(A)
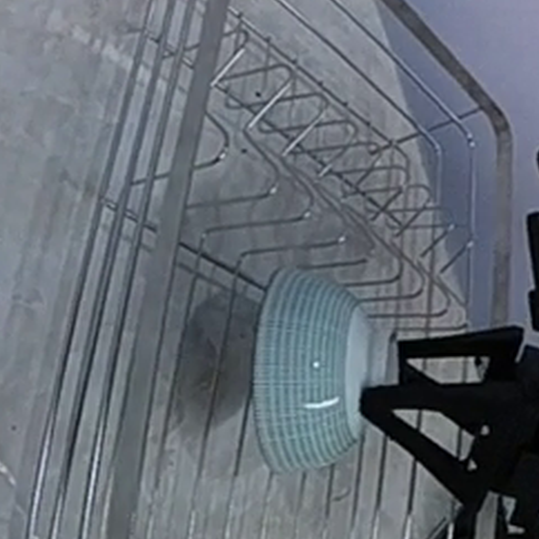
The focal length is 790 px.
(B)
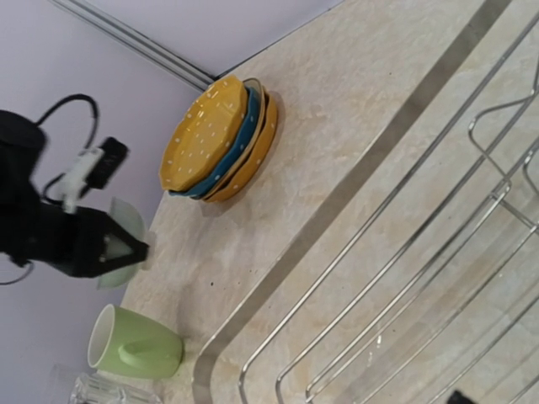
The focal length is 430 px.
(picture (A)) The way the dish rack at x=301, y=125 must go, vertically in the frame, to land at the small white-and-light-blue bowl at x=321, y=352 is down.
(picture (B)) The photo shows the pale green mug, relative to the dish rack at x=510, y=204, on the left.
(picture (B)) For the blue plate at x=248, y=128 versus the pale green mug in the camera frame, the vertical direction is up.
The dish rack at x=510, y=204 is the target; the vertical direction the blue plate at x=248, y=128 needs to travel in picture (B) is down.
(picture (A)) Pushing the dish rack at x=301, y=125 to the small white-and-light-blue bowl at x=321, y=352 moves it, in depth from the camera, closer
